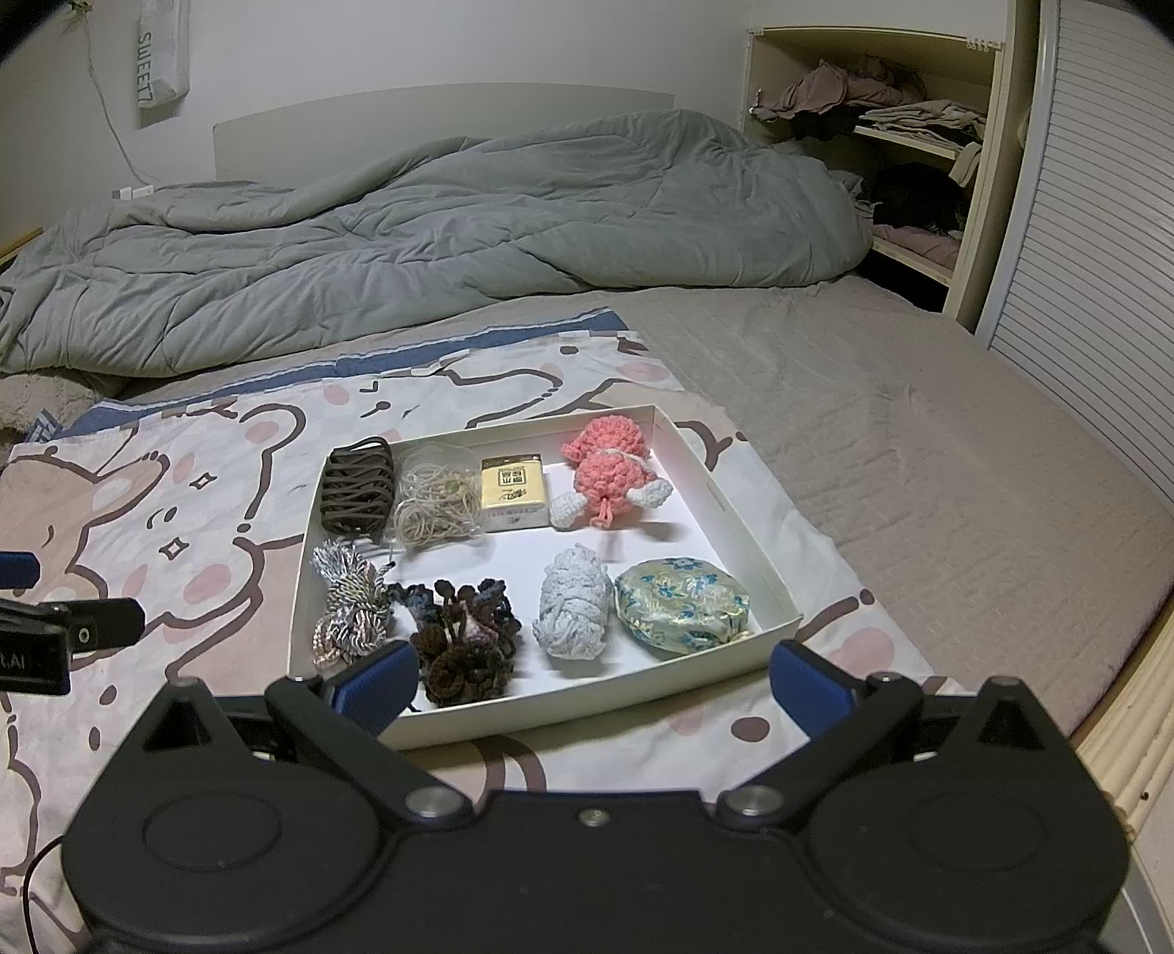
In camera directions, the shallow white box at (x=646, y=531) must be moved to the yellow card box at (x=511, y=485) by 11 cm left, 4 cm up and 0 cm forward.
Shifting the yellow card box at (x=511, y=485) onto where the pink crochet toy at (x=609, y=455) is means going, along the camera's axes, 8 cm right, 2 cm up and 1 cm back.
